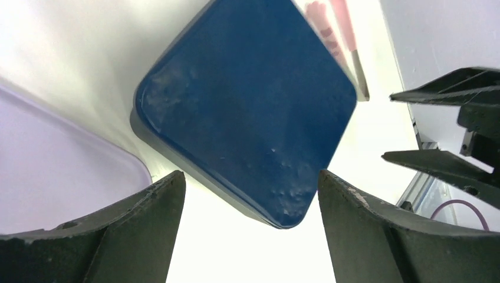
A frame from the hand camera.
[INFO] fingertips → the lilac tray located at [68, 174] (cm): 15
